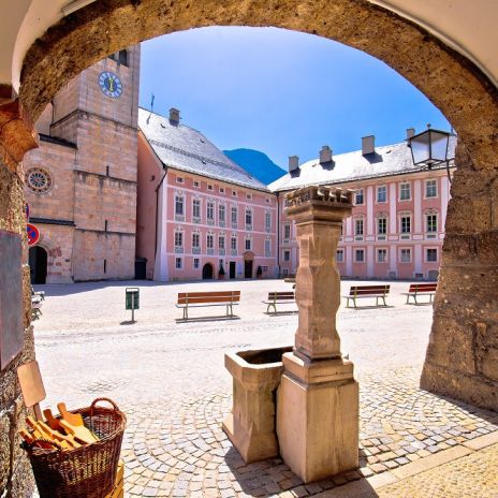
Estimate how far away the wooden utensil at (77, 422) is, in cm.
212.9
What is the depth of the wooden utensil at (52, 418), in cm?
210.4
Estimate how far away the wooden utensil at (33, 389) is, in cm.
216.6
